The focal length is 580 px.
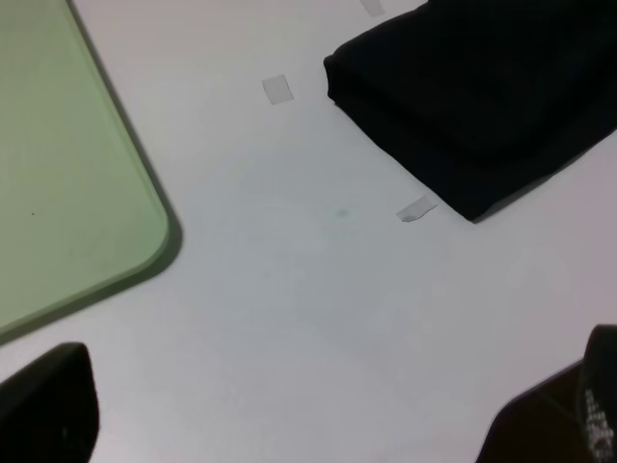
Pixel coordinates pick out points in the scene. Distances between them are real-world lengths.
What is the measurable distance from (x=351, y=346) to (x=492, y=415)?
9.0 centimetres

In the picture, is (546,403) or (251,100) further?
(251,100)

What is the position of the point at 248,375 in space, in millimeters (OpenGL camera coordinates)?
(-36, -91, -361)

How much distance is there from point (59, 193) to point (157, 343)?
13.7cm

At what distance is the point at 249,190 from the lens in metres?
0.429

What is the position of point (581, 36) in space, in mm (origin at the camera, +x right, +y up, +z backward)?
(210, 147, -454)

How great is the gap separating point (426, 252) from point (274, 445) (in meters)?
0.159

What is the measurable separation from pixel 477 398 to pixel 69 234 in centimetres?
28.7

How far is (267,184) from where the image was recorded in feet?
1.415

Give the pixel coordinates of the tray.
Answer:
[58, 193]

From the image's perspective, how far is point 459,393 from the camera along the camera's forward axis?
1.155ft

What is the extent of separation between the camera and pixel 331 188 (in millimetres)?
427

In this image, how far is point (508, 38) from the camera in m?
0.451

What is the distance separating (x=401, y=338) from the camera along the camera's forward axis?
14.57 inches

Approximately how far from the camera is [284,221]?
0.415 m

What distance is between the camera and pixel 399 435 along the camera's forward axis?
1.119 feet
